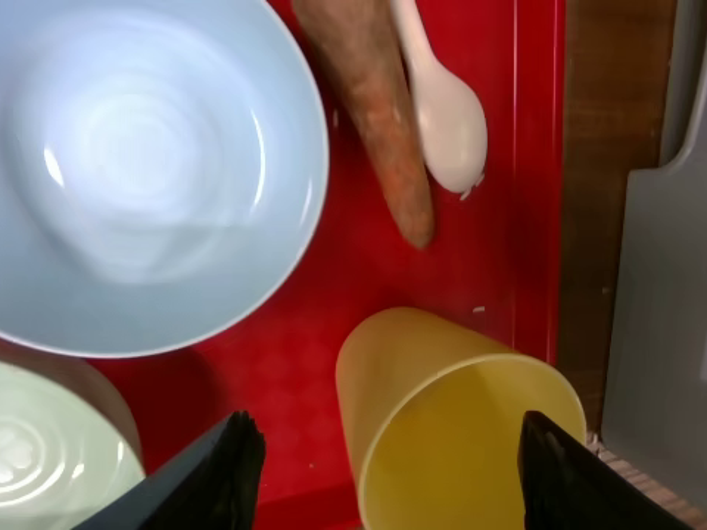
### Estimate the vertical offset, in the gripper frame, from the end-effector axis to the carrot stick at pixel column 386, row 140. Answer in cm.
up 4

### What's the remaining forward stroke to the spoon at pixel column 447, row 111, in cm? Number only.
13

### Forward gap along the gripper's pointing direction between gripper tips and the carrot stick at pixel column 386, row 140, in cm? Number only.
11

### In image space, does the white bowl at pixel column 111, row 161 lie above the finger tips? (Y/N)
Y

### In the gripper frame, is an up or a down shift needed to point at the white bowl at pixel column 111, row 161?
up

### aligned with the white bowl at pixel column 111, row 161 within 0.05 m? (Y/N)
N

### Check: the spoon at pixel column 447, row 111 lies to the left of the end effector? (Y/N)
N

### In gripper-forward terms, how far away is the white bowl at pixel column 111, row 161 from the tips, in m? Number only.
0.10

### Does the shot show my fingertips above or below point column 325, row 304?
below

